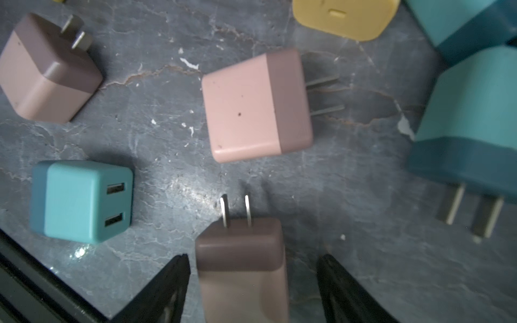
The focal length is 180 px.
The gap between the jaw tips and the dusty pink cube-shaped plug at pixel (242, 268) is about 16 mm.
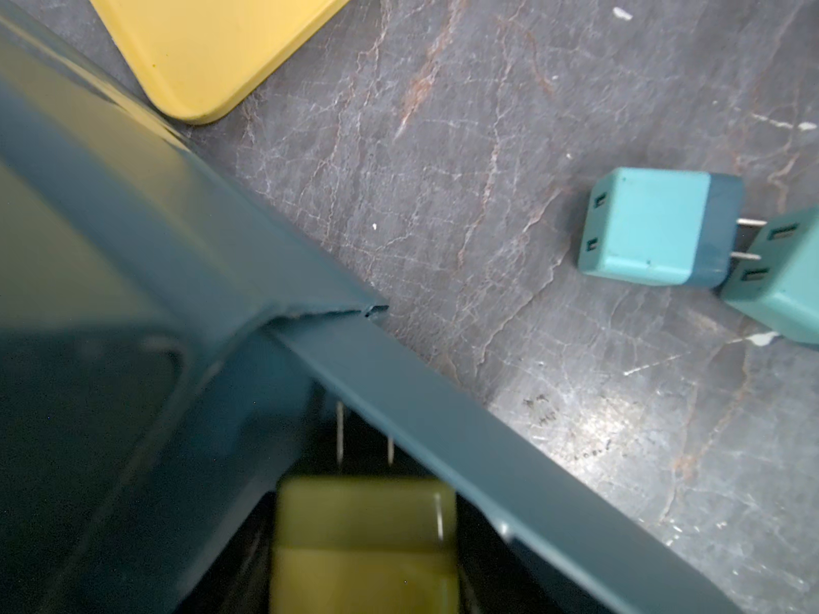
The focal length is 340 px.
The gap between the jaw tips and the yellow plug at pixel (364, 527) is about 21 mm.
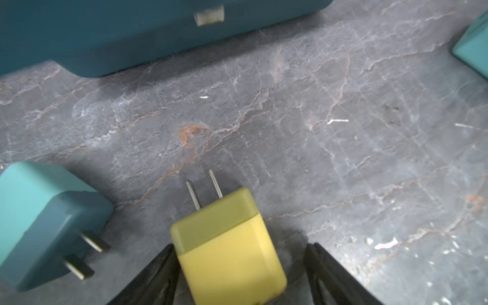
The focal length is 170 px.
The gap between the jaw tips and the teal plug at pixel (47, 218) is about 93 mm.
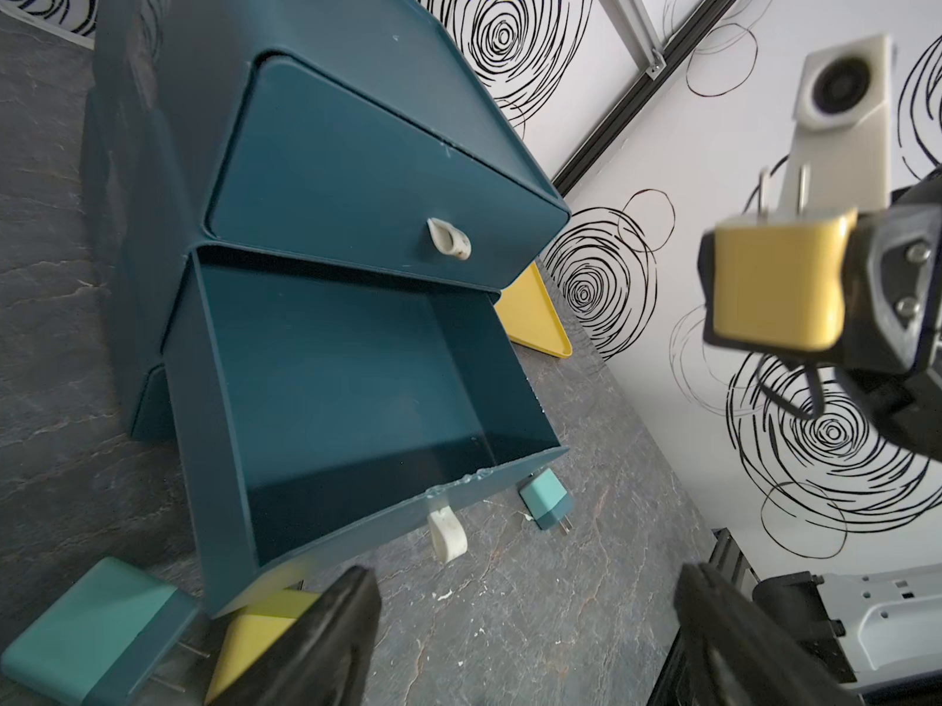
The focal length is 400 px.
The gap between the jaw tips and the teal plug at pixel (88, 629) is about 195 mm.
